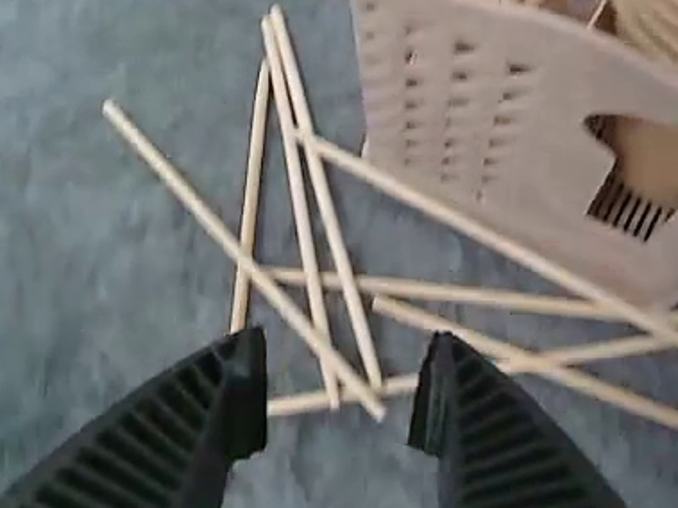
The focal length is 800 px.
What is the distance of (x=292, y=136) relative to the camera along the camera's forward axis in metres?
0.358

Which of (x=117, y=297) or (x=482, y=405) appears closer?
(x=482, y=405)

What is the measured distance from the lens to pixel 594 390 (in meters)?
0.313

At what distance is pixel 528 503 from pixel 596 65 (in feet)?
0.441

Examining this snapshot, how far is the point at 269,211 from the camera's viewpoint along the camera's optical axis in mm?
348

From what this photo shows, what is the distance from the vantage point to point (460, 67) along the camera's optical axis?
232 mm

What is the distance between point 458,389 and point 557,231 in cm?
20.0

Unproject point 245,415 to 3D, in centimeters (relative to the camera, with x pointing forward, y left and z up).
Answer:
(11.9, 1.4, -2.4)

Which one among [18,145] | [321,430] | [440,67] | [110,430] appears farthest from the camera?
[18,145]

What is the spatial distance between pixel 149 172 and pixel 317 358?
11.5cm

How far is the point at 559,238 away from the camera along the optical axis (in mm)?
306

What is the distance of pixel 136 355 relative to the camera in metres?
0.330

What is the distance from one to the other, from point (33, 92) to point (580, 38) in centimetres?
27.6

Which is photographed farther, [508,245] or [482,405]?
[508,245]

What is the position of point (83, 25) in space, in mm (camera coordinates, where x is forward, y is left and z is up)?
(389, 125, 112)

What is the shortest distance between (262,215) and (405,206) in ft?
0.203

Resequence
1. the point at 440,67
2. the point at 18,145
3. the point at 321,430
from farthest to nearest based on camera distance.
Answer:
the point at 18,145 > the point at 321,430 > the point at 440,67

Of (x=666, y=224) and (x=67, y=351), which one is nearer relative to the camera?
(x=666, y=224)

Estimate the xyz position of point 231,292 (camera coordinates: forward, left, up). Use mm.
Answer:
(337, 45, -16)

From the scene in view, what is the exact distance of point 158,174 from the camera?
1.175ft

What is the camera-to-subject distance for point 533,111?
0.766 feet

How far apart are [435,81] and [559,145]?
1.66 inches

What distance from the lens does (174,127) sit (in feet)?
1.201
